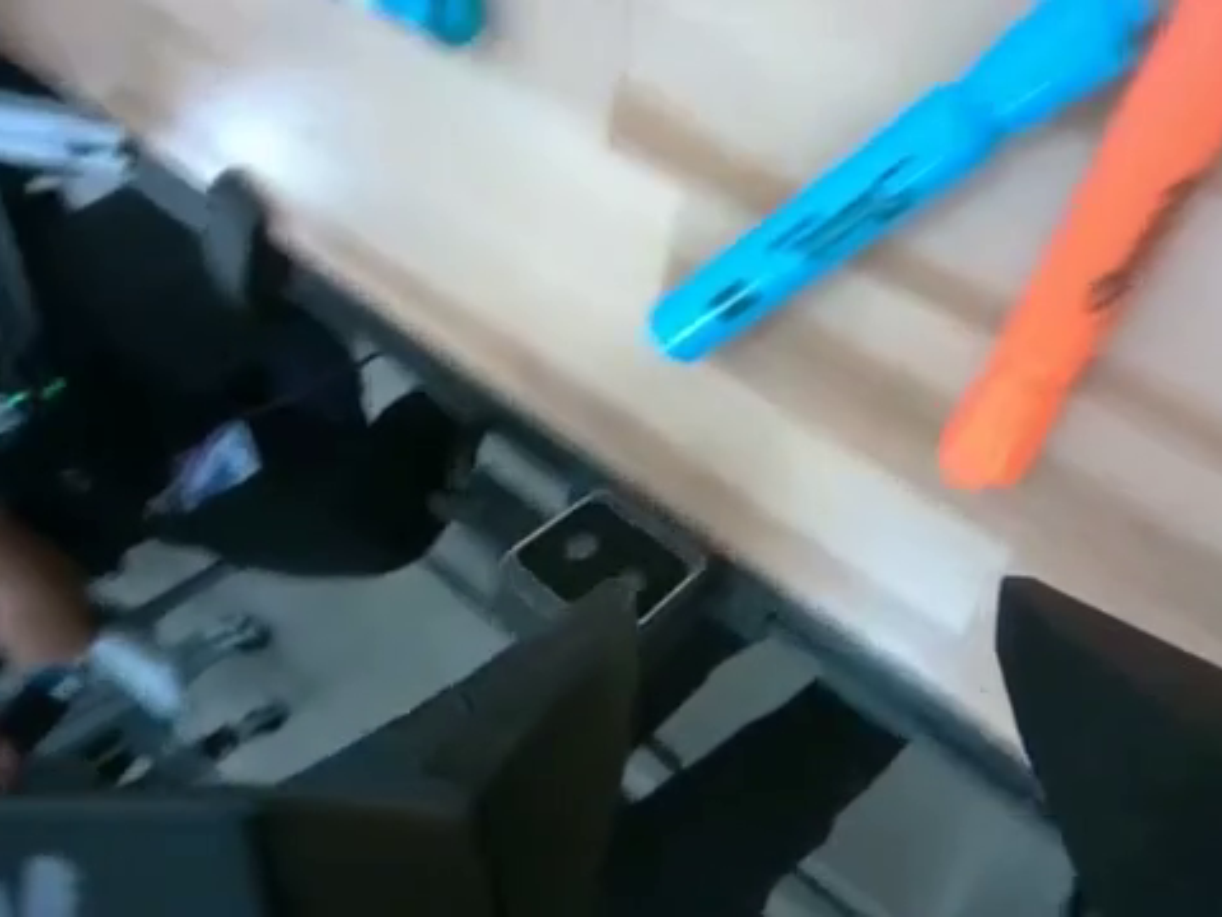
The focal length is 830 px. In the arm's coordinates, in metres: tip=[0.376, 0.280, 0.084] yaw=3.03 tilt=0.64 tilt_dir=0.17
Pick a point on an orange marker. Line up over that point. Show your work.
Orange marker: pixel (1113, 235)
Where the gripper would land: (1017, 402)
Offset right in the picture ≈ 0.011 m
Offset up in the picture ≈ 0.034 m
Picture right, in the arm's axes = (cos(yaw), sin(yaw)) = (cos(3.03), sin(3.03)) = (-0.994, 0.111)
Picture up, in the arm's axes = (-sin(yaw), cos(yaw)) = (-0.111, -0.994)
Move = offset right × picture right + offset up × picture up = 0.011 × (-0.994, 0.111) + 0.034 × (-0.111, -0.994) = (-0.015, -0.033) m
Goal = tip + move = (0.376, 0.280) + (-0.015, -0.033) = (0.361, 0.247) m
Length of the move = √((-0.015)² + (-0.033)²) = 0.036 m
Lined up before the move (within 0.02 m)? 0.036 ≥ 0.02, so no
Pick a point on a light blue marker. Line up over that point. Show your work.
Light blue marker: pixel (902, 174)
Where the gripper would land: (1017, 402)
Offset right in the picture ≈ -0.027 m
Offset up in the picture ≈ 0.040 m
Picture right, in the arm's axes = (cos(yaw), sin(yaw)) = (cos(3.03), sin(3.03)) = (-0.994, 0.111)
Picture up, in the arm's axes = (-sin(yaw), cos(yaw)) = (-0.111, -0.994)
Move = offset right × picture right + offset up × picture up = -0.027 × (-0.994, 0.111) + 0.040 × (-0.111, -0.994) = (0.022, -0.043) m
Goal = tip + move = (0.376, 0.280) + (0.022, -0.043) = (0.398, 0.237) m
Length of the move = √(0.022² + (-0.043)²) = 0.048 m
Lined up before the move (within 0.02 m)? 0.048 ≥ 0.02, so no
